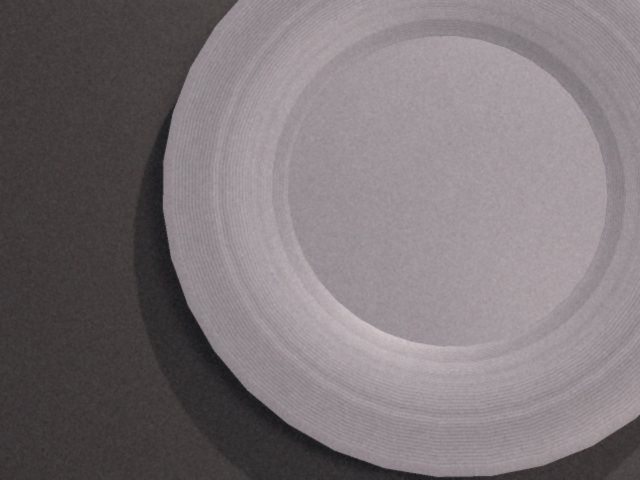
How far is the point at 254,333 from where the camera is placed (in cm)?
29.9

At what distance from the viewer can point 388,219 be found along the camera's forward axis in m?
0.314

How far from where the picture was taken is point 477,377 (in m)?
0.300

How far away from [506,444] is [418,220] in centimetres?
8.1

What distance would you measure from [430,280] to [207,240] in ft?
0.255

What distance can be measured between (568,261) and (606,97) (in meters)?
0.060

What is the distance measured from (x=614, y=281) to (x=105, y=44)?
20.0 centimetres

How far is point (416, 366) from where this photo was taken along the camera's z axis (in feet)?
0.990

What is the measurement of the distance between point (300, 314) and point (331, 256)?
2.4 cm

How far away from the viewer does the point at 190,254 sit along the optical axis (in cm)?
30.2

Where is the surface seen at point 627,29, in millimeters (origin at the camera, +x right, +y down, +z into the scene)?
(109, -74, 317)

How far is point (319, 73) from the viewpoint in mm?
321

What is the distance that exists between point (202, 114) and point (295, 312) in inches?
2.99

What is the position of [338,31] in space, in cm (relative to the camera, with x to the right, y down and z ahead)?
(0.7, -7.5, 32.1)

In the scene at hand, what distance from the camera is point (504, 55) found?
1.064ft

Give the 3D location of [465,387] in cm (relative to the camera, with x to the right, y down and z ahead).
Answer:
(4.8, 4.9, 29.8)

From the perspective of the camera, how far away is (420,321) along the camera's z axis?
0.308m

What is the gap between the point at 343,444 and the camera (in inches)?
11.43
